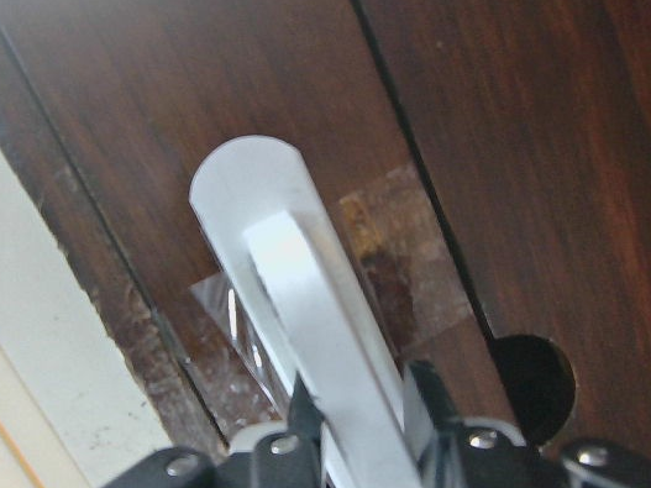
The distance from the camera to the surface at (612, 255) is 0.166 metres.
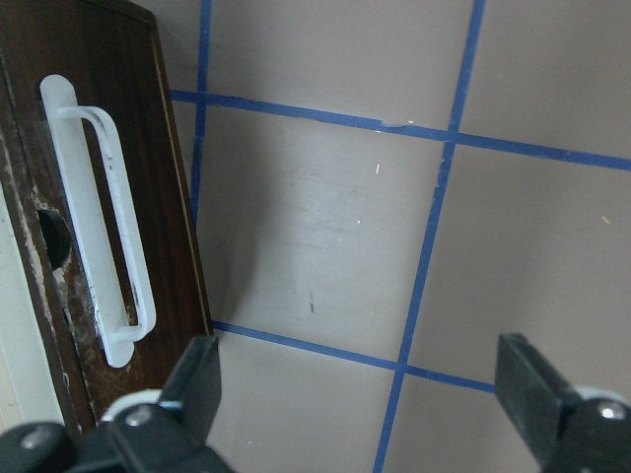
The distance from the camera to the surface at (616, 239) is 0.406 metres.
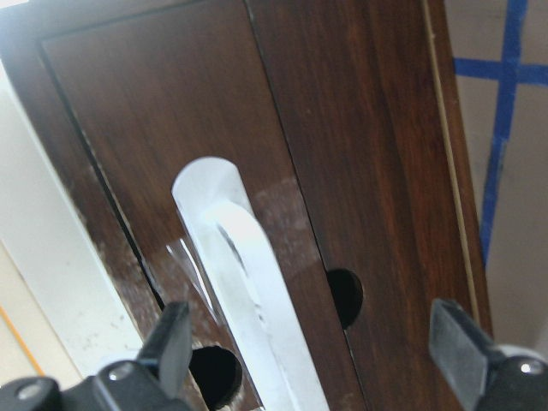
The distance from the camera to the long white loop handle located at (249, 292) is 0.155 metres.
